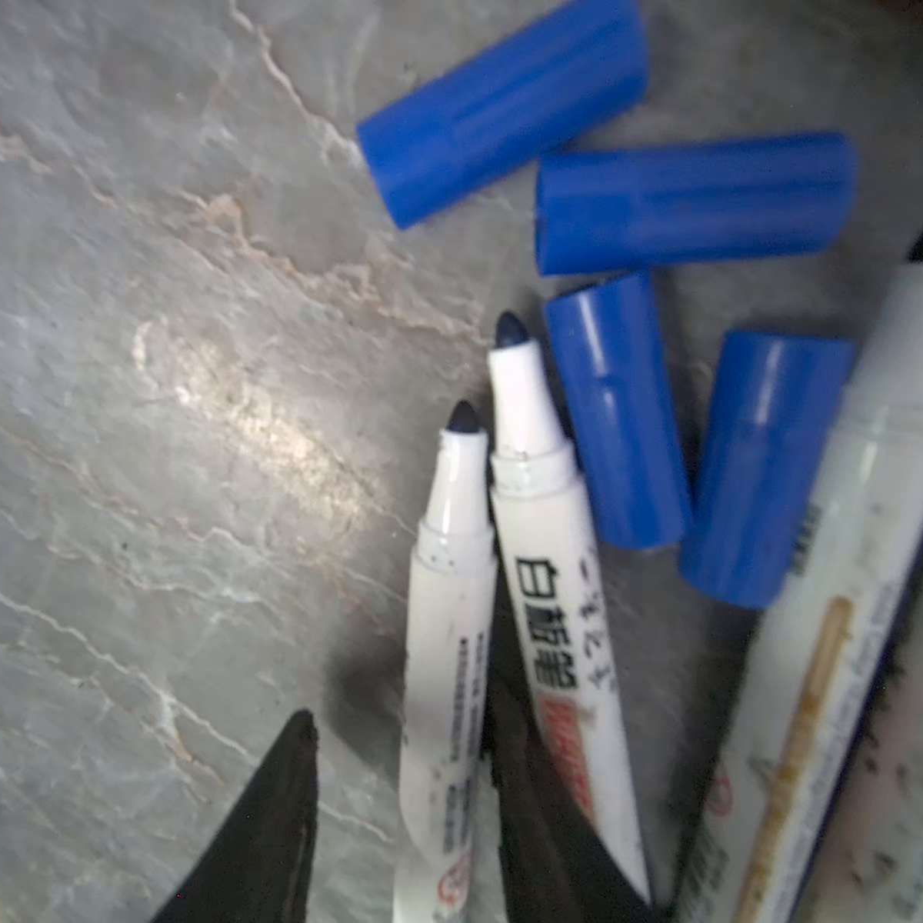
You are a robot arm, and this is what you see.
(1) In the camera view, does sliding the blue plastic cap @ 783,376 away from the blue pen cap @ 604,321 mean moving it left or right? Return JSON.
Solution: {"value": "right"}
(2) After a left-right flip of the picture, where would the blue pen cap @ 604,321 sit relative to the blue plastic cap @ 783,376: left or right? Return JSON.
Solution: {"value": "right"}
